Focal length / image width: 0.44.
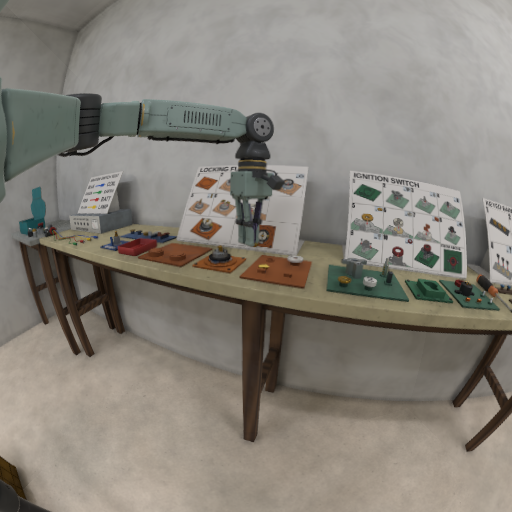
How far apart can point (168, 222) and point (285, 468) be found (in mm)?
1226

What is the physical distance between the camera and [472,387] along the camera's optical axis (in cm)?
64.7

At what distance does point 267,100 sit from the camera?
2.312 feet

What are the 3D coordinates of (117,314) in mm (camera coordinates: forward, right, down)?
(1352, -985, 416)

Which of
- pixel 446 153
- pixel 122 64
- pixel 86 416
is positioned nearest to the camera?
pixel 446 153

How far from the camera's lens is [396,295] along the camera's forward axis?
15.59 inches

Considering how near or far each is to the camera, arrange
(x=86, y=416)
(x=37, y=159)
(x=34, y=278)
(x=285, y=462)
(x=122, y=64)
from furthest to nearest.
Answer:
(x=34, y=278) > (x=122, y=64) > (x=86, y=416) > (x=285, y=462) > (x=37, y=159)

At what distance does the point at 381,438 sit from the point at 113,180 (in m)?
1.832

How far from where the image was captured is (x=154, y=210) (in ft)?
3.338

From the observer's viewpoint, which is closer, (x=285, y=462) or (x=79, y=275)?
(x=285, y=462)

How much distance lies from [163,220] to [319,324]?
86.4cm

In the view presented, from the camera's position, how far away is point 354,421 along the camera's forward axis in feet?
2.698

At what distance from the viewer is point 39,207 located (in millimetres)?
961

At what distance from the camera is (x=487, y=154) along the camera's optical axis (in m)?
0.464

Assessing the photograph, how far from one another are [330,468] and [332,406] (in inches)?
14.18

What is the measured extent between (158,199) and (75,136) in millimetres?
854

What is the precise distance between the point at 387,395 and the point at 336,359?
0.423 meters

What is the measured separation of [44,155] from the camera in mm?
120

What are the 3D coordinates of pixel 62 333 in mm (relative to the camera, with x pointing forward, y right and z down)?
(1237, -1533, 614)

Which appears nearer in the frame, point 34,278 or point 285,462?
point 285,462

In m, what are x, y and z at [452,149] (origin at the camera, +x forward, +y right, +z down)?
(0.528, 0.714, -0.387)

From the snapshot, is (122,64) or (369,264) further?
(122,64)

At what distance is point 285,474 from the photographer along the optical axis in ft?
1.951
